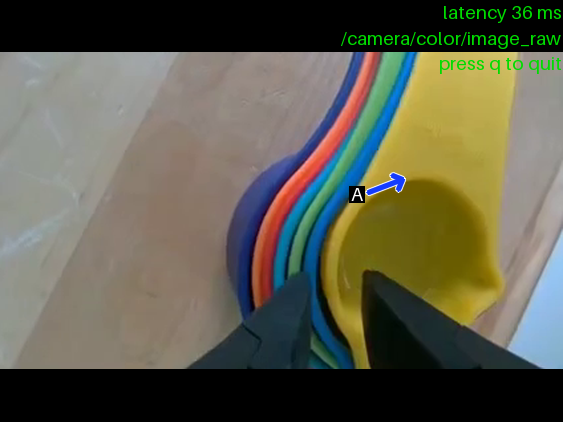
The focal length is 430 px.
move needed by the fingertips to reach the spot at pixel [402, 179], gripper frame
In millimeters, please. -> right by 18, then up by 27, then forward by 15
